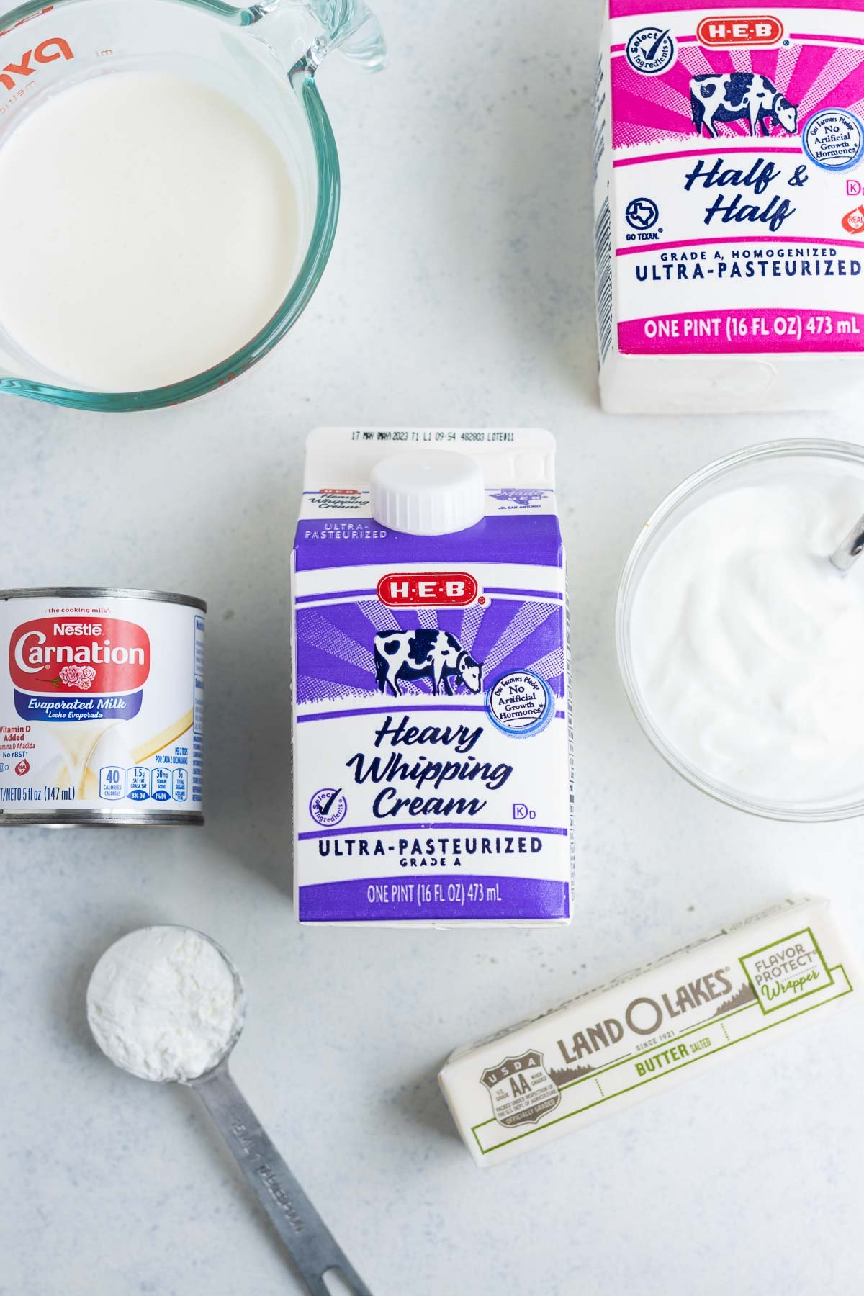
What's the depth to the white powder in measuring spoon near (165, 1004)?
[A] 17.9 inches [B] 25.7 inches
A
What's the depth to the white plastic cap on carton near (428, 492)?
[A] 16.0 inches [B] 9.2 inches
A
What's the depth to the heavy whipping cream carton near (429, 680)?
[A] 16.1 inches [B] 80.8 inches [C] 27.6 inches [D] 47.2 inches
A
